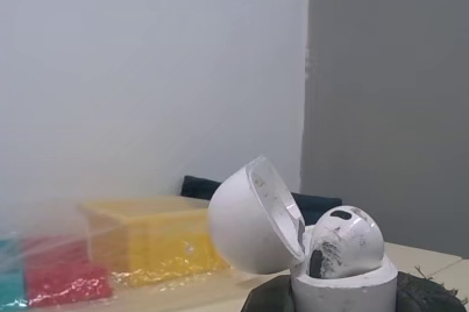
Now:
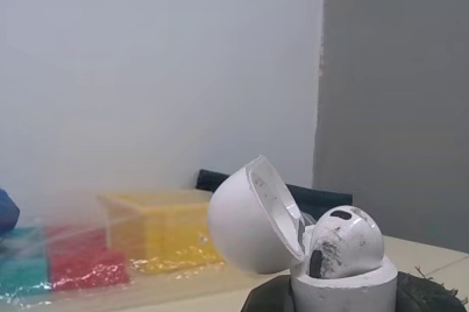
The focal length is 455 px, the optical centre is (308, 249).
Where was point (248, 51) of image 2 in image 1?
[231, 55]
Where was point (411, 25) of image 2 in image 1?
[395, 27]
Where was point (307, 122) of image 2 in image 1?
[292, 127]
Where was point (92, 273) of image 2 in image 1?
[71, 288]
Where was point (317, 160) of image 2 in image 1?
[302, 165]
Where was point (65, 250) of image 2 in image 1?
[43, 264]
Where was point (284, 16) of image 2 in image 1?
[267, 20]
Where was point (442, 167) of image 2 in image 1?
[430, 170]
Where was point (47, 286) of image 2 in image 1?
[22, 304]
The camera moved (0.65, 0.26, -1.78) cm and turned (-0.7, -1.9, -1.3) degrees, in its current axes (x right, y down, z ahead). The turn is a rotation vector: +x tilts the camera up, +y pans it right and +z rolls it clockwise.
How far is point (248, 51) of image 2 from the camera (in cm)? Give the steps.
Same point in image 1: (231, 55)
Lens distortion: small
With the camera's turn undone = (231, 55) rotated by (0.7, 1.9, 1.3) degrees = (251, 48)
Shift in x = 251 - 248 = 3 px, too small to triangulate
Depth by eye: about 81.8 cm
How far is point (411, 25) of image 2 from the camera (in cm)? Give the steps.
Same point in image 1: (395, 27)
Lens distortion: small
With the camera's turn undone = (395, 27) rotated by (0.7, 1.9, 1.3) degrees = (416, 21)
Shift in x = 416 - 411 = 5 px, too small to triangulate
Depth by eye: about 83.3 cm
